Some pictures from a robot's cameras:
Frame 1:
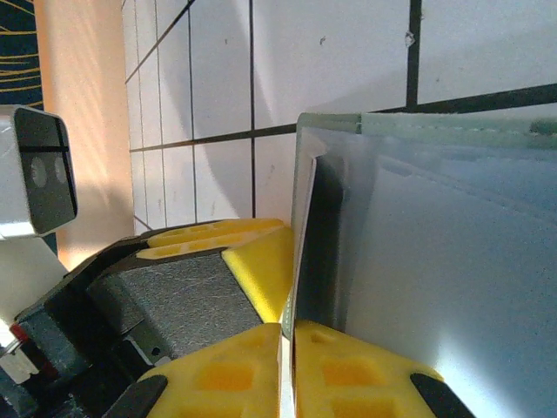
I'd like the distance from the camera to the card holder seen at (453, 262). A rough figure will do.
9 centimetres

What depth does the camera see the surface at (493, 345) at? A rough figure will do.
8 centimetres

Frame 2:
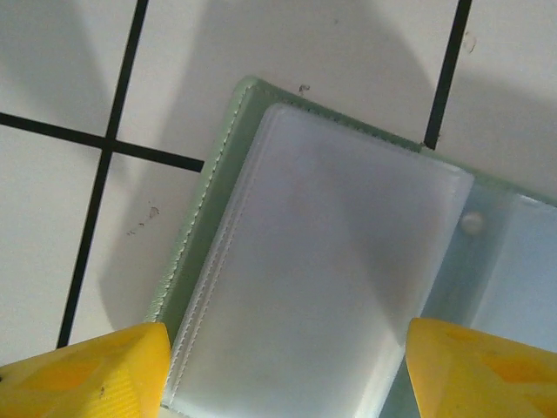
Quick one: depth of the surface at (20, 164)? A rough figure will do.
11 centimetres

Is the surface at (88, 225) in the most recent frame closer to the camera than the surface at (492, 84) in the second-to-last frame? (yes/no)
no

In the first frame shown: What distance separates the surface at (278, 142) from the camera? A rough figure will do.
16 centimetres

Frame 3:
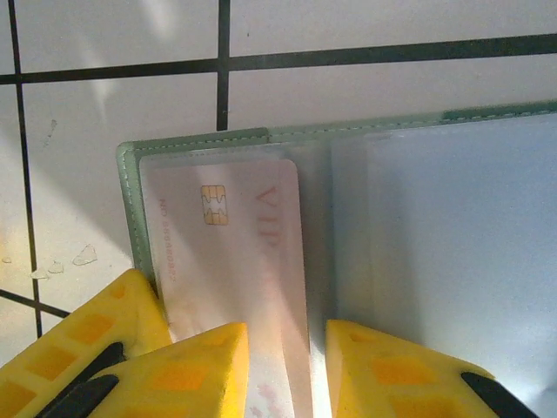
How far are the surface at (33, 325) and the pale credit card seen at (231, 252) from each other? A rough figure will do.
13 centimetres

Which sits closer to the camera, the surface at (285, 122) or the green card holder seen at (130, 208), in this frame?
the surface at (285, 122)

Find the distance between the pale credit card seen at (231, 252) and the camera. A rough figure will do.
10 centimetres

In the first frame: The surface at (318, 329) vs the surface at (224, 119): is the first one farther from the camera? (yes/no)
no

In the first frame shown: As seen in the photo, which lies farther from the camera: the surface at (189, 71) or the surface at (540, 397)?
the surface at (189, 71)

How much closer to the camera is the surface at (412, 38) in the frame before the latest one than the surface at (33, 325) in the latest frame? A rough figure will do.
6 centimetres

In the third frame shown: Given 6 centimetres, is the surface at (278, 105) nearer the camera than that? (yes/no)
no

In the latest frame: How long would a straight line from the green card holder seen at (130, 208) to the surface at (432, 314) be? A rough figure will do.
10 centimetres

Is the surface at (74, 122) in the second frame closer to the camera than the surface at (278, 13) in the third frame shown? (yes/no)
no

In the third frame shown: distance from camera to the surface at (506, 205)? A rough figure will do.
7 centimetres

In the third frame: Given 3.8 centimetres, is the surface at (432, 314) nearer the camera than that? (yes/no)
no

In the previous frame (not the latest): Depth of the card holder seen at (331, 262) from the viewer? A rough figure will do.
10 centimetres

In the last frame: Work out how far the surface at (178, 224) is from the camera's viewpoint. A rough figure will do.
10 centimetres

